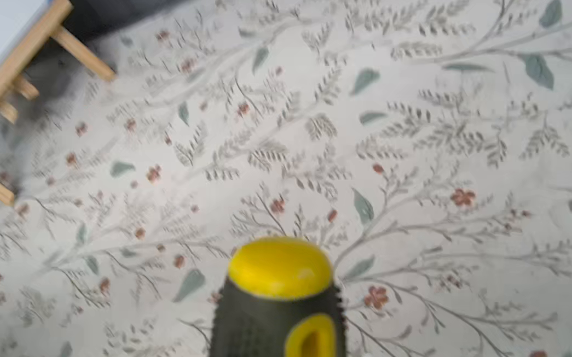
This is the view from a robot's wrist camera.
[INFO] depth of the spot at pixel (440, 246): 259 millimetres
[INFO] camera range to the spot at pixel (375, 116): 332 millimetres
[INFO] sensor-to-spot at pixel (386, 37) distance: 374 millimetres
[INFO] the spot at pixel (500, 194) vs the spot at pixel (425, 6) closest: the spot at pixel (500, 194)
